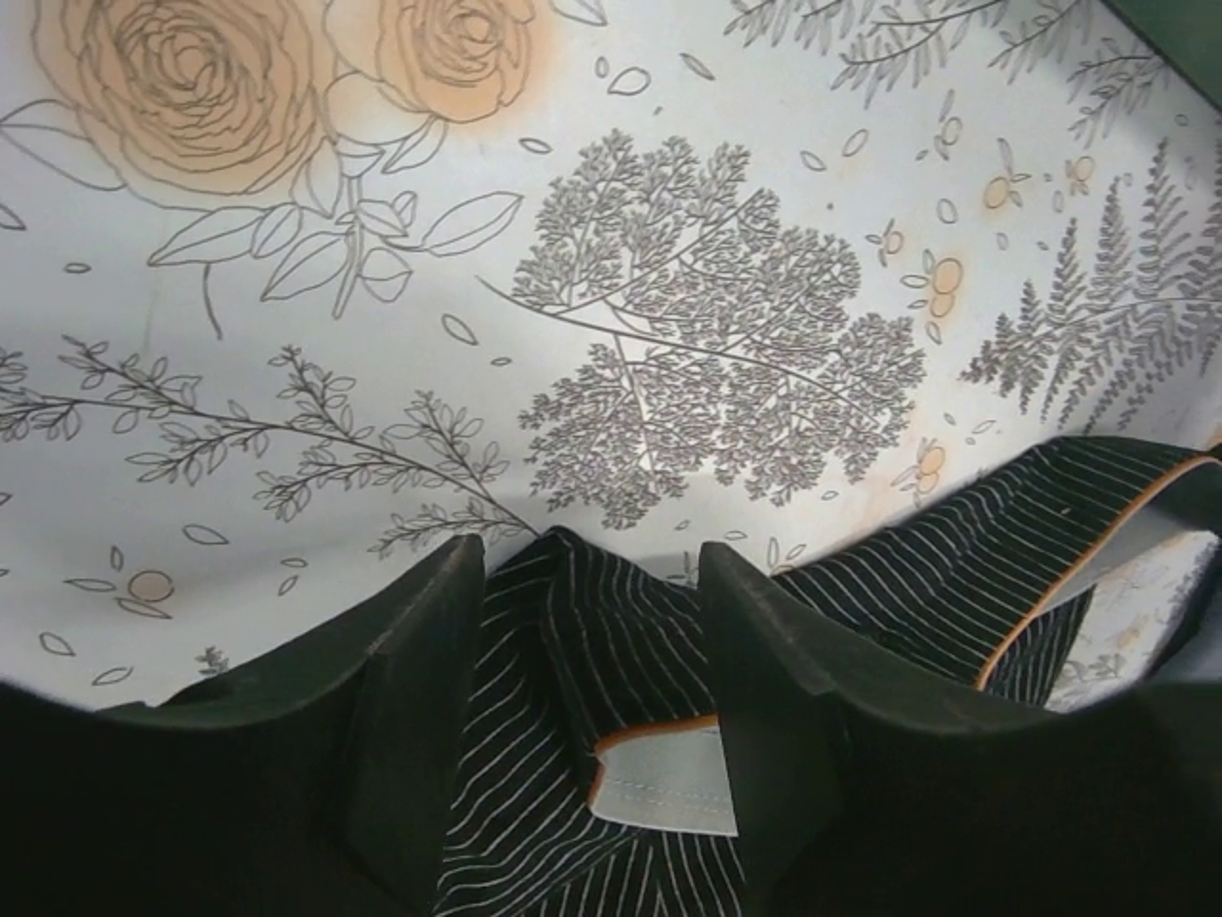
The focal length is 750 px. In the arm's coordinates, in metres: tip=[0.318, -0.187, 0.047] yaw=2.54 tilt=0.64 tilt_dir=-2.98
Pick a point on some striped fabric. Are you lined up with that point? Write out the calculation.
Striped fabric: pixel (592, 658)
Spot straight below the gripper: (532, 497)
Offset right in the picture ≈ -0.003 m
Offset up in the picture ≈ -0.019 m
Picture right, in the arm's axes = (cos(yaw), sin(yaw)) = (cos(2.54), sin(2.54)) = (-0.824, 0.566)
Picture up, in the arm's axes = (-sin(yaw), cos(yaw)) = (-0.566, -0.824)
Move = offset right × picture right + offset up × picture up = -0.003 × (-0.824, 0.566) + (-0.019) × (-0.566, -0.824) = (0.013, 0.014) m
Target = tip + move = (0.318, -0.187) + (0.013, 0.014) = (0.331, -0.173) m
Length of the move = √(0.013² + 0.014²) = 0.019 m
Lined up (within 0.02 m)? 0.019 < 0.02, so yes
